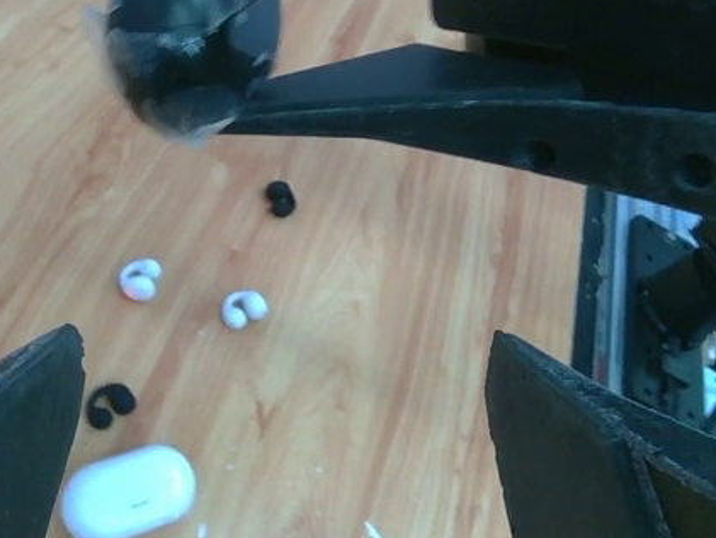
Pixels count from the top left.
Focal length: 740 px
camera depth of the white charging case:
36 cm.
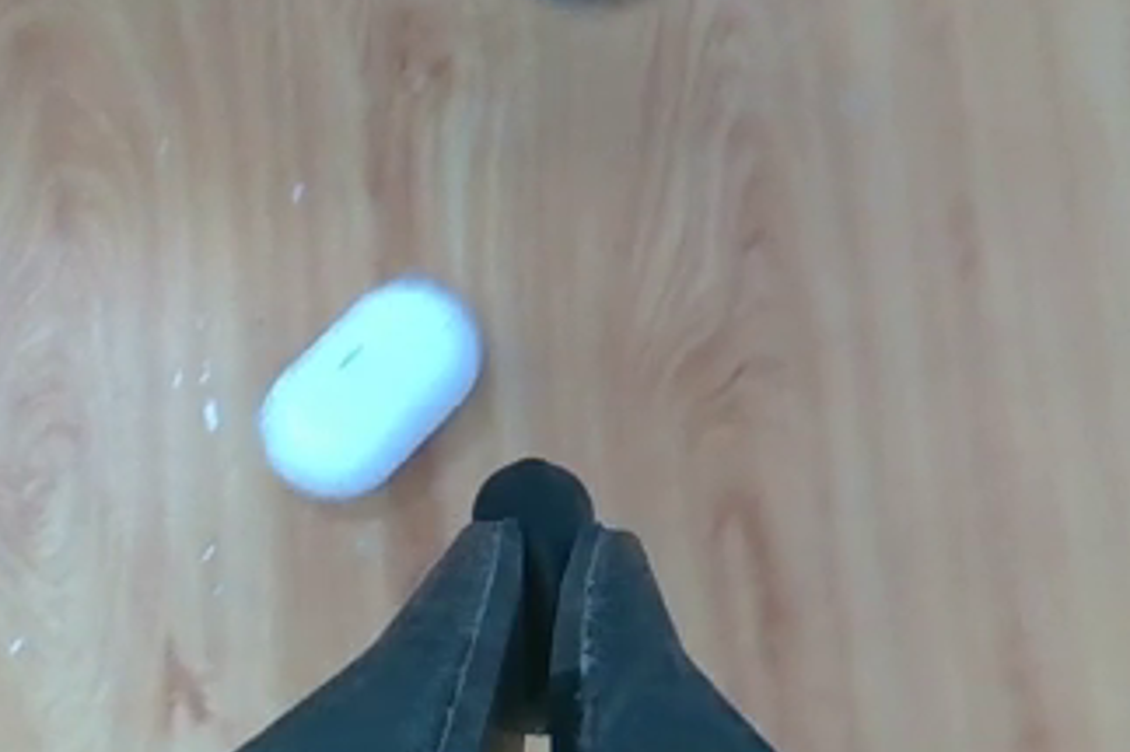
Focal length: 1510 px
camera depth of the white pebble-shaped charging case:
40 cm.
